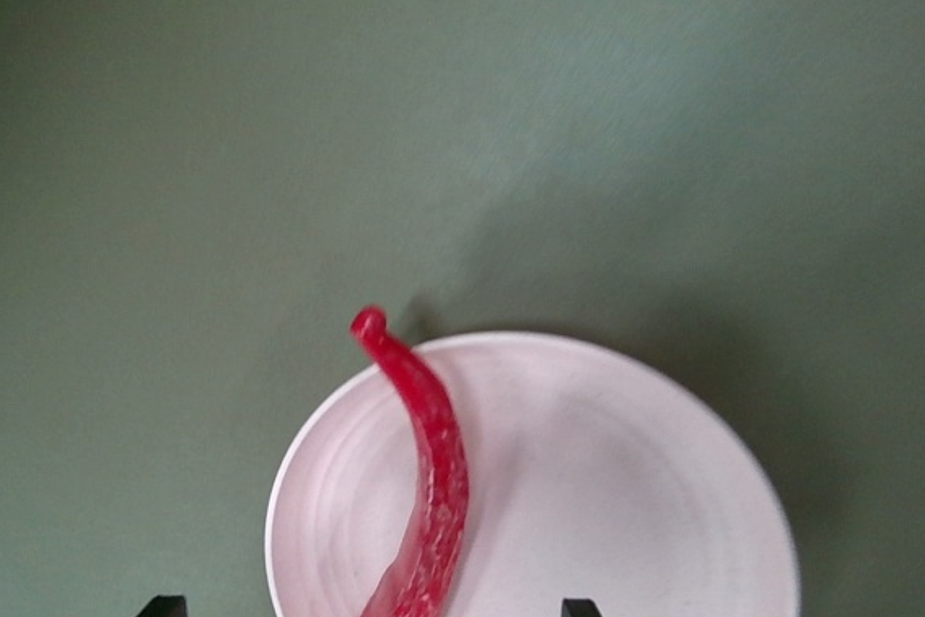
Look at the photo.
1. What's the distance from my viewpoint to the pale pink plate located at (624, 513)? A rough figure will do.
about 241 millimetres
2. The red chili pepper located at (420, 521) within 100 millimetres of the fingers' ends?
yep
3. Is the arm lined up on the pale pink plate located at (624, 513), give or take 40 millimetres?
nope
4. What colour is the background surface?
The surface is a dull grey-green.
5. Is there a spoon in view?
No, there's no spoon.
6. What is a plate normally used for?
It is normally used for serving or holding food.
